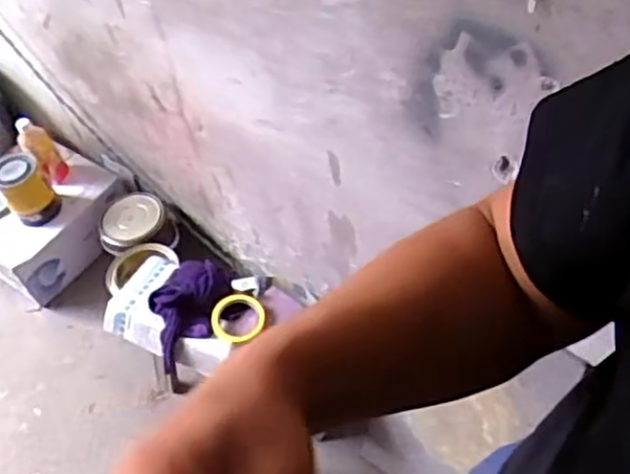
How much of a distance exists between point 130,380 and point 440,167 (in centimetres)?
98.7

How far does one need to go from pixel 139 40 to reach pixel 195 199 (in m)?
0.461

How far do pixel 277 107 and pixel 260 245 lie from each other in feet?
1.654

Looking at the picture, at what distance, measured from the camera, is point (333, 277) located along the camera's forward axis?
1462 mm

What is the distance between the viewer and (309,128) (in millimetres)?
1167

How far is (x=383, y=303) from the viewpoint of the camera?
14.01 inches

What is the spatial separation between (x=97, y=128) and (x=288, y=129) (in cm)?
74.7

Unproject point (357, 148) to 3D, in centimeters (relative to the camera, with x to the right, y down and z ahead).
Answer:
(6.7, -14.0, 111.6)

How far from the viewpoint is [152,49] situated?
4.391ft

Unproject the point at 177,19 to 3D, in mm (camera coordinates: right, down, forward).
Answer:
(-236, -372, 1207)

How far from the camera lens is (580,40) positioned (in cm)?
71.8

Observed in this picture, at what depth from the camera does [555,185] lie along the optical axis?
1.162 ft

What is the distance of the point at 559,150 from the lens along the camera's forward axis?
1.211 feet

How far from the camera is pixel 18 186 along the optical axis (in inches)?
67.02

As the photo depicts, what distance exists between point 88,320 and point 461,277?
1.577m

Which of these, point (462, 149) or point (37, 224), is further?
point (37, 224)

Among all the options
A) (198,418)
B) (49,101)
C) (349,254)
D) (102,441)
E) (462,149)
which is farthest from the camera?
(49,101)

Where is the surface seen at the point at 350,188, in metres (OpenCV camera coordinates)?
(0.061, -0.085, 1.217)

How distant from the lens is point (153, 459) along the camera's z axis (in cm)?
24.4

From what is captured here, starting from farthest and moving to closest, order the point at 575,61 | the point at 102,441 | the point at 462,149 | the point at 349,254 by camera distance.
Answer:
the point at 102,441, the point at 349,254, the point at 462,149, the point at 575,61

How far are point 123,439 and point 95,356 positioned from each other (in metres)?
0.277

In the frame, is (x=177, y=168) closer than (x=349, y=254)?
No

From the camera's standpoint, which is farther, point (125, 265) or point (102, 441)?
point (125, 265)
